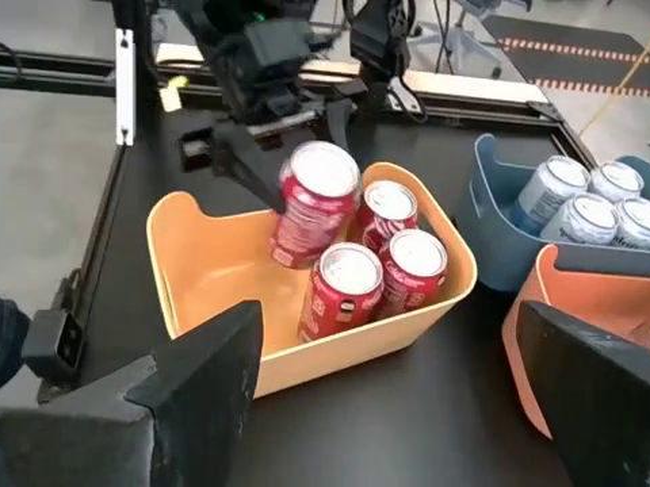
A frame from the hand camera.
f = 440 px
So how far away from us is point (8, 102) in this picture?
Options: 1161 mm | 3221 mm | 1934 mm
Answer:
1934 mm
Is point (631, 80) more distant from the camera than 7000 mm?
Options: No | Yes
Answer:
No
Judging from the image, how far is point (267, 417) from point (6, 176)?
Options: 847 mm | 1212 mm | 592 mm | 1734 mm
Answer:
1734 mm
